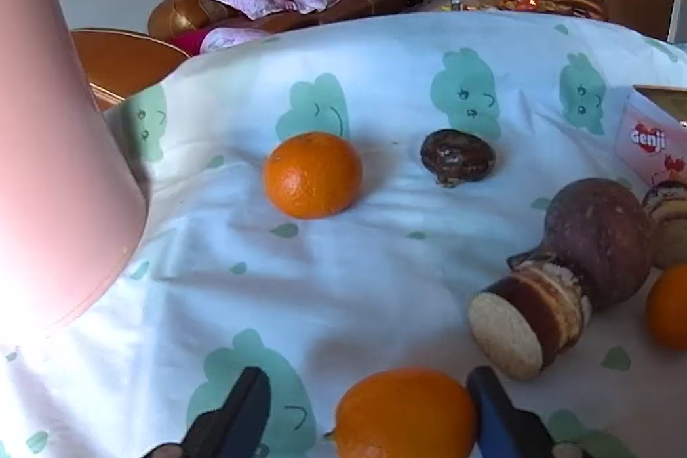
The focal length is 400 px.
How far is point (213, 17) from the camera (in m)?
1.81
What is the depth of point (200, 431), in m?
0.08
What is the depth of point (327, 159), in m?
0.18
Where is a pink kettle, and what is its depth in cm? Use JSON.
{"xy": [40, 241], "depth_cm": 13.9}
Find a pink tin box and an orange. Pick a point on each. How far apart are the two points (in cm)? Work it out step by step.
Pink tin box: pixel (681, 145), depth ~ 16.4 cm
Orange: pixel (313, 175), depth ~ 17.6 cm
Difference in the image plane ~ 20.2 cm
Depth difference = 17.6 - 16.4 = 1.2 cm
Distance = sqrt(difference in the image plane**2 + depth difference**2) = sqrt(20.2**2 + 1.2**2) = 20.2 cm
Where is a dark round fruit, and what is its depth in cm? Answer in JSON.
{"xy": [455, 155], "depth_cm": 18.8}
